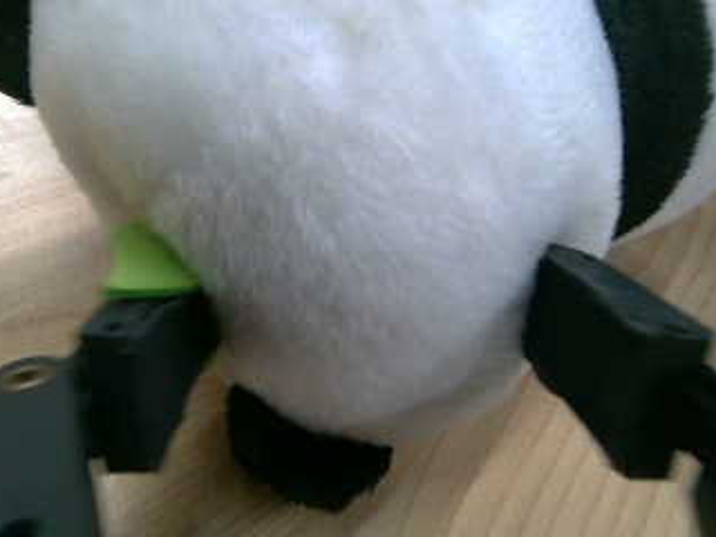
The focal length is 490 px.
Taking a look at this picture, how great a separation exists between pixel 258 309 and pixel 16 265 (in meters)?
0.092

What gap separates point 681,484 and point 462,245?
0.124 meters

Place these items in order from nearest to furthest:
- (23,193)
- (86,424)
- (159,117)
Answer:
1. (86,424)
2. (159,117)
3. (23,193)

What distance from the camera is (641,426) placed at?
0.226ft

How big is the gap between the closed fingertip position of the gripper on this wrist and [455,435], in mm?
63

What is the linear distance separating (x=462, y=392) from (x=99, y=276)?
0.108m

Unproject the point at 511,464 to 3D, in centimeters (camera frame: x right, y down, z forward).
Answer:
(4.4, 5.6, 14.3)

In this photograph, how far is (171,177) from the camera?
0.277ft

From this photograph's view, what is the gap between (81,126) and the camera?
3.44 inches

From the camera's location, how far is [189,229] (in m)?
0.076

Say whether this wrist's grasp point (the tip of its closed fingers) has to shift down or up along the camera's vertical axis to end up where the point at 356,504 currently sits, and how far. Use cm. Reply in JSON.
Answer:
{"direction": "down", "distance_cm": 5.6}

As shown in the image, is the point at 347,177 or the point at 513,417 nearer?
the point at 347,177

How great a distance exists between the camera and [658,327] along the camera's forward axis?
66 mm

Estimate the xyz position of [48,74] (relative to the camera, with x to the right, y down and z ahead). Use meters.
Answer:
(-0.059, -0.037, 0.087)

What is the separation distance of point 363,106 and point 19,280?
0.112 meters

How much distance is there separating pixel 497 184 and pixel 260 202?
0.137 ft

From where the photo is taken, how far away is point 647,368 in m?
0.066

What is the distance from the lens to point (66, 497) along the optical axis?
0.150ft

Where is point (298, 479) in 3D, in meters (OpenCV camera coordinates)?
(-0.014, 0.048, 0.109)

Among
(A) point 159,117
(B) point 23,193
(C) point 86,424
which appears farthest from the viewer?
(B) point 23,193

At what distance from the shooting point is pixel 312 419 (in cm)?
10.2

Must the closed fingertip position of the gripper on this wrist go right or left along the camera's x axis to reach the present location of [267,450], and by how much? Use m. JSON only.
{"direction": "left", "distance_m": 0.021}

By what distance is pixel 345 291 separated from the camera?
0.084 meters

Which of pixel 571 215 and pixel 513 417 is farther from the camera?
pixel 513 417

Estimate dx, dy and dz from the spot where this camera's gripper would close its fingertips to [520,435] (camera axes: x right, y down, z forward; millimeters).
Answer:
(49, 48, 39)

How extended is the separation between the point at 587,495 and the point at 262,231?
0.127 m

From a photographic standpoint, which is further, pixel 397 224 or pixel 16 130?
pixel 16 130
